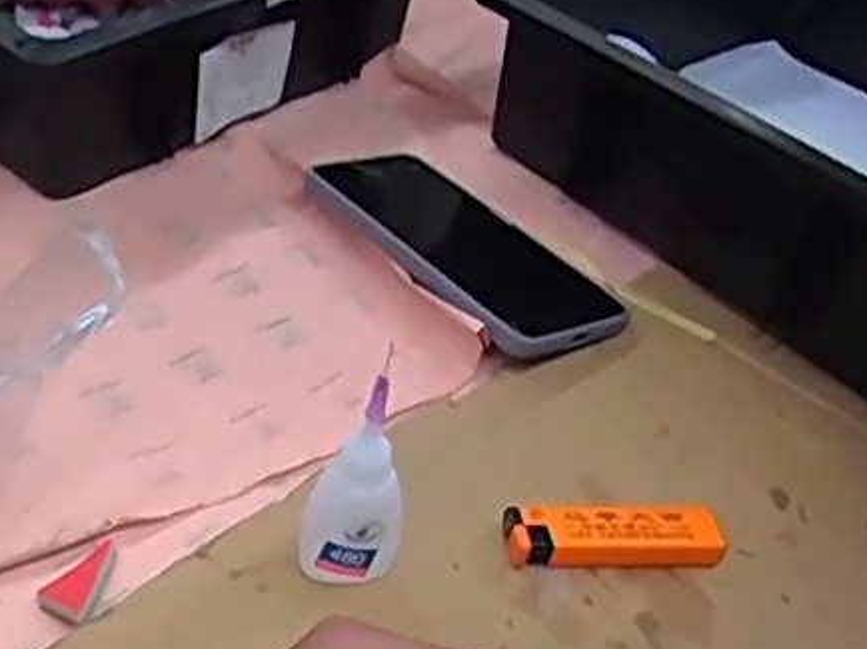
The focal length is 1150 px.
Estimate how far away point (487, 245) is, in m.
0.56
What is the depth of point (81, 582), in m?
0.40
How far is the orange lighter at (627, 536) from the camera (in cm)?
42.8
